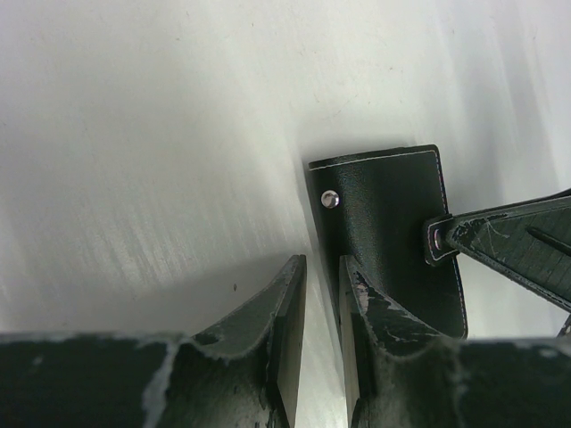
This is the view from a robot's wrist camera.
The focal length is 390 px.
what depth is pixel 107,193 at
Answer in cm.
About 11.7 centimetres
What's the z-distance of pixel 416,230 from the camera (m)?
About 0.176 metres
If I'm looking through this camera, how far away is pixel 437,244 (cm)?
About 17.7 centimetres
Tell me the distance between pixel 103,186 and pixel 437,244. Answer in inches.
About 5.5 inches
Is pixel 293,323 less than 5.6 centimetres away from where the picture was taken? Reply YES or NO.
NO
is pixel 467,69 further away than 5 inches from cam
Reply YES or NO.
YES
